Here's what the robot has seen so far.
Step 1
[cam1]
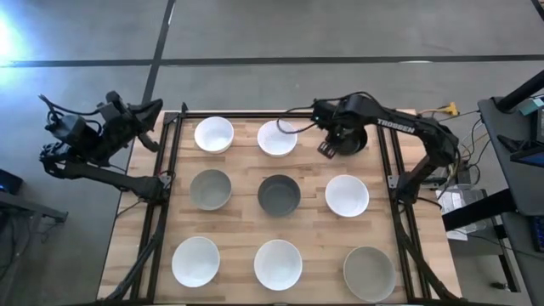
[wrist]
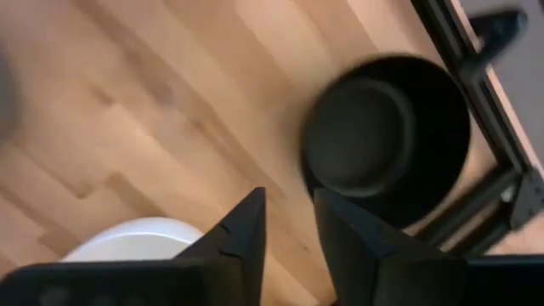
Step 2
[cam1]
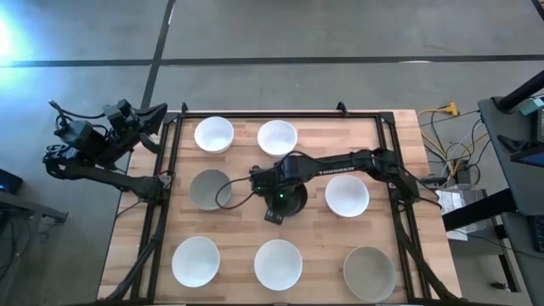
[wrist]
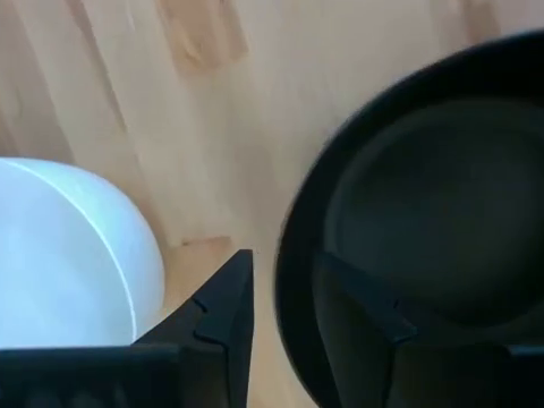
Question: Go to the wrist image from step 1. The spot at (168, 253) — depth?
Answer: 22.0 centimetres

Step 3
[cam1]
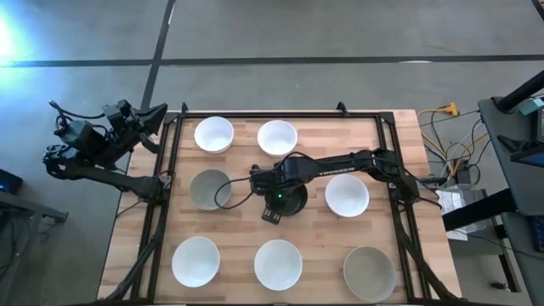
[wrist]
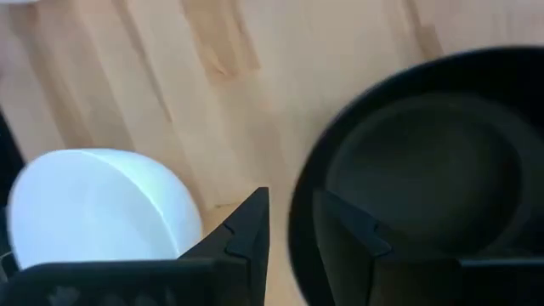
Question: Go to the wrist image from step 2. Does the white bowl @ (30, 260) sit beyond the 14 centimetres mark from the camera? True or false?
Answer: True

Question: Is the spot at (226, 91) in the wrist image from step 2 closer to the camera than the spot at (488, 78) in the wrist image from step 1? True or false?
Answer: True

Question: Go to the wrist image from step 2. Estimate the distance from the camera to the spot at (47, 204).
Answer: 23.2 centimetres

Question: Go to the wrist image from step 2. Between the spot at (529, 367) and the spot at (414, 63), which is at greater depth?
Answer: The spot at (414, 63)

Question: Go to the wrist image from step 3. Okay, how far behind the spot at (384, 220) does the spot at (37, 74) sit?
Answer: 7.4 centimetres

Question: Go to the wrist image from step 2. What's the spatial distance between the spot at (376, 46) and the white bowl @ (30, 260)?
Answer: 26.8 centimetres

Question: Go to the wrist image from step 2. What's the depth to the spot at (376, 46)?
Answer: 18.0 centimetres

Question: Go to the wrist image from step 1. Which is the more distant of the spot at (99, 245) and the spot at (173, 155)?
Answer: The spot at (173, 155)

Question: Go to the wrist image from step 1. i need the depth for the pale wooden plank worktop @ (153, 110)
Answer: 25.0 centimetres

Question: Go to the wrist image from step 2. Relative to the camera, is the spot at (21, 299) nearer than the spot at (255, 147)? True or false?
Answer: False

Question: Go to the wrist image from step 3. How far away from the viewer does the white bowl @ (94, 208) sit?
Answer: 25.9 centimetres

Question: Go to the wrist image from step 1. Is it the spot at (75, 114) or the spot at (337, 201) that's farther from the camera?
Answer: The spot at (75, 114)

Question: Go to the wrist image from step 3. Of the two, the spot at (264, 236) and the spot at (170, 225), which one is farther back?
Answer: The spot at (170, 225)

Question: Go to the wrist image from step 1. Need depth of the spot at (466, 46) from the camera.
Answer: 27.0 centimetres

